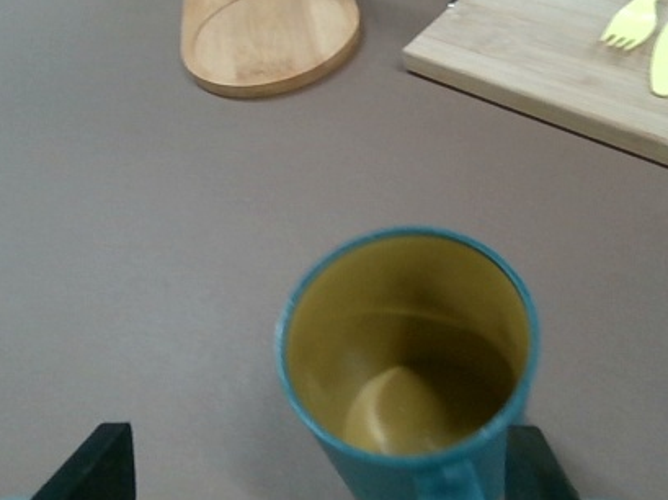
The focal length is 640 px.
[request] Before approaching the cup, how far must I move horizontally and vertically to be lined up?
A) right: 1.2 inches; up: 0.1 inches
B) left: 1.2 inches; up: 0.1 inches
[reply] A) right: 1.2 inches; up: 0.1 inches
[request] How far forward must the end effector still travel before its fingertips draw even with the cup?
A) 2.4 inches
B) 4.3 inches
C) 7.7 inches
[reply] B) 4.3 inches
